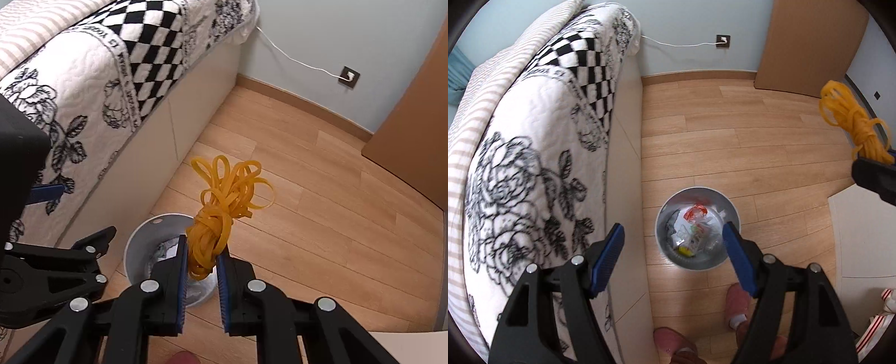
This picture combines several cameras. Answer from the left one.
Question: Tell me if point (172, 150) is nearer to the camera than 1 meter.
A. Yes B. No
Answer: A

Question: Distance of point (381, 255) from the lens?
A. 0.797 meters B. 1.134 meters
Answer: A

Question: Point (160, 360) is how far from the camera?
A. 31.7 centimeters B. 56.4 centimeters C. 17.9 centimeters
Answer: B

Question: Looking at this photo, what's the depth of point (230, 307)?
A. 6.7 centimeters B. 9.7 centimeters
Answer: A

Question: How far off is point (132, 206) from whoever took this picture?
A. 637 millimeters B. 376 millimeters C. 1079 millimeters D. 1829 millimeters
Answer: A

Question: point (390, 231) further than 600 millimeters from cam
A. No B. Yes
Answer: B

